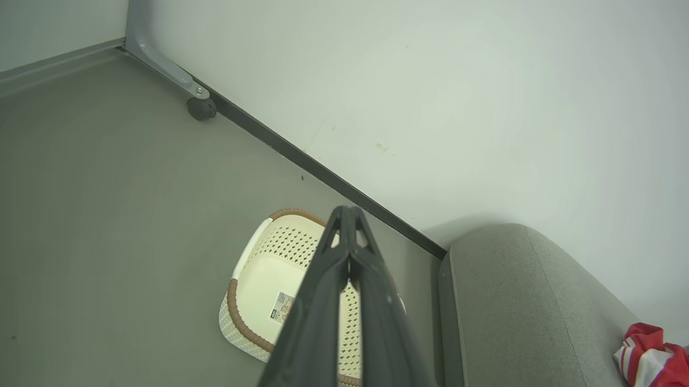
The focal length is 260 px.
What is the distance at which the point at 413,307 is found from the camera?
2.394ft

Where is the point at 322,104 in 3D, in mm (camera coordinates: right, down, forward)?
(-57, -251, 634)

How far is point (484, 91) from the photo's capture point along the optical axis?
54.8 cm

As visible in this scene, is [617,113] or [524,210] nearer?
[617,113]

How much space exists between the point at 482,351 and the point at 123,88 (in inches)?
38.96

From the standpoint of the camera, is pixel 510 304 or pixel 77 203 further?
pixel 510 304

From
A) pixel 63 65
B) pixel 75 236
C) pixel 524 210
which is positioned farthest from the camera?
pixel 524 210

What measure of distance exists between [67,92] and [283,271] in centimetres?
57.2

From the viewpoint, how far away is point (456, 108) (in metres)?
0.582

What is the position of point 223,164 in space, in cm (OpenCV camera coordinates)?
(-29.3, -10.0, 61.9)

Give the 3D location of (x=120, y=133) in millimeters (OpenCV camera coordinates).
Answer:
(-461, -151, 510)

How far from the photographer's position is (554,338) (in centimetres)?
47.2

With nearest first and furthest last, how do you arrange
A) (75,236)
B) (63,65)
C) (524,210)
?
1. (75,236)
2. (63,65)
3. (524,210)

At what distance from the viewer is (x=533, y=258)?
599 millimetres

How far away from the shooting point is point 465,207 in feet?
2.474

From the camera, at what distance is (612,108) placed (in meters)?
0.512

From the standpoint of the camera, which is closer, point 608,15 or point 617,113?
point 608,15

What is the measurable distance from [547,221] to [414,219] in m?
0.372

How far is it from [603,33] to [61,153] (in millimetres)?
995

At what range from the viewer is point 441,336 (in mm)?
726

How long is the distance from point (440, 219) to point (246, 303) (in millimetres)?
594

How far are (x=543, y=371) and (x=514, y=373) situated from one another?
0.170 ft

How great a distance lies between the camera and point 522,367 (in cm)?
47.6
